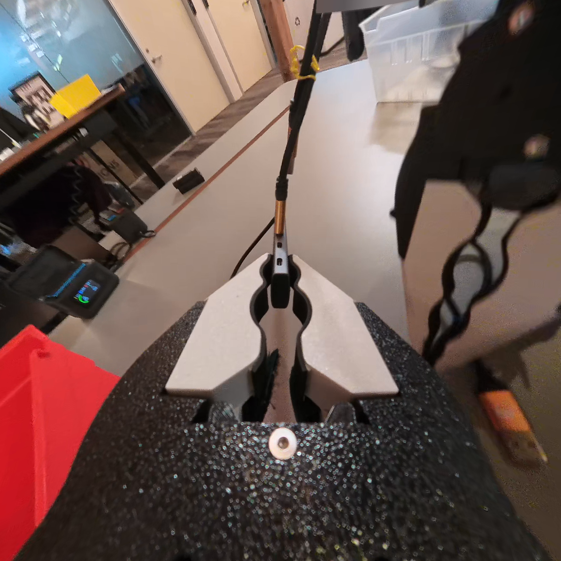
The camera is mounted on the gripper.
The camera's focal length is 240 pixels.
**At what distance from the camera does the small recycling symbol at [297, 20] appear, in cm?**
338.9 cm.

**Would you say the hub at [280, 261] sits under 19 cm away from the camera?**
Yes.

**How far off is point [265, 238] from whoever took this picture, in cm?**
29.6 cm.

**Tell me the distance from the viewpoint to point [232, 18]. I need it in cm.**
354.7 cm.

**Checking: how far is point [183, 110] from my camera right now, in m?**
3.491 m.

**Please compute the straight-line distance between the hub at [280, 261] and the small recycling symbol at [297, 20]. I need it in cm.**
496.2 cm.

